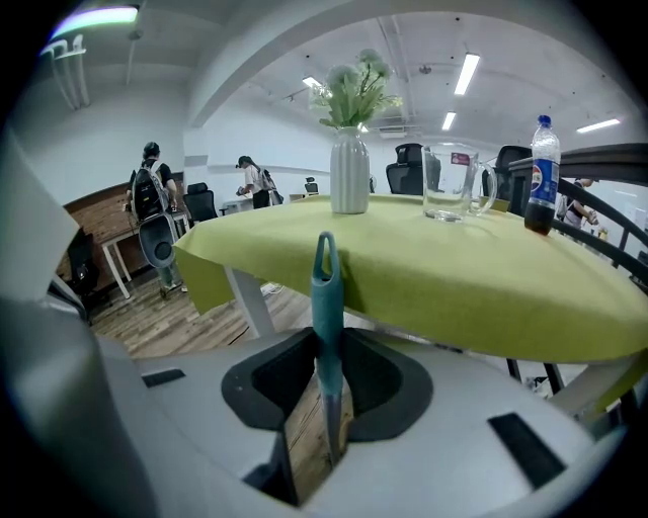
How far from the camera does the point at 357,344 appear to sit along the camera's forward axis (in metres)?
0.08

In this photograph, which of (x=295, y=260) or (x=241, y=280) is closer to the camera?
(x=295, y=260)

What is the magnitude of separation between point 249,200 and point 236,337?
9.286 ft

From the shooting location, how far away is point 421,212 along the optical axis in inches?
8.80

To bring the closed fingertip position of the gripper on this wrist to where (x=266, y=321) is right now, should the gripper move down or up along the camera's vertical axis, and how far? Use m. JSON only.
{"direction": "down", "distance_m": 0.123}

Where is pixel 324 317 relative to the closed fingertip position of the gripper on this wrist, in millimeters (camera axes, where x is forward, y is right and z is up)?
(-8, 5, 11)

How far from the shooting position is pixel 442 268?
0.225 ft

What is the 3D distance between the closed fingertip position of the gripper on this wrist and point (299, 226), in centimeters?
10.1

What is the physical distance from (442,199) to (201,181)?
3.34 meters

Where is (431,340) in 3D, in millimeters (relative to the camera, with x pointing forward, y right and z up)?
(71, 60, -49)

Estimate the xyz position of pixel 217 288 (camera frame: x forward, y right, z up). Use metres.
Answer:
(0.306, -0.255, -0.080)

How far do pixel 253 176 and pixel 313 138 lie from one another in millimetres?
3089

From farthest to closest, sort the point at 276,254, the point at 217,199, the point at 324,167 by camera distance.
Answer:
the point at 324,167 > the point at 217,199 > the point at 276,254

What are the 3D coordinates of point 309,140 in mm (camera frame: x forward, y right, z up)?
(4008, -549, 3482)

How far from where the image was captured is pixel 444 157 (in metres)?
0.14

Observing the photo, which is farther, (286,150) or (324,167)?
(324,167)

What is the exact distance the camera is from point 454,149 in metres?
0.13

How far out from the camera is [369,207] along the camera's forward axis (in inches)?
10.67

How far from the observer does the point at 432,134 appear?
3.69 metres

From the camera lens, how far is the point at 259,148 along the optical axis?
2.87 m

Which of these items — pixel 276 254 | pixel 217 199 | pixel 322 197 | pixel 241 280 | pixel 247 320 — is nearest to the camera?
pixel 276 254

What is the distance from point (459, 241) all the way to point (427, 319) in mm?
83

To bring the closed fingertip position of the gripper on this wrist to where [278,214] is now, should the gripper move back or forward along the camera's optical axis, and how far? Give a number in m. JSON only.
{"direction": "forward", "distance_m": 0.132}

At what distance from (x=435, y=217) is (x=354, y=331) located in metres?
0.19

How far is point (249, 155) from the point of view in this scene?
2.75m

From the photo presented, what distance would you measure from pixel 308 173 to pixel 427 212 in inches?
195.04

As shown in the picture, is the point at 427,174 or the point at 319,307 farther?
the point at 427,174
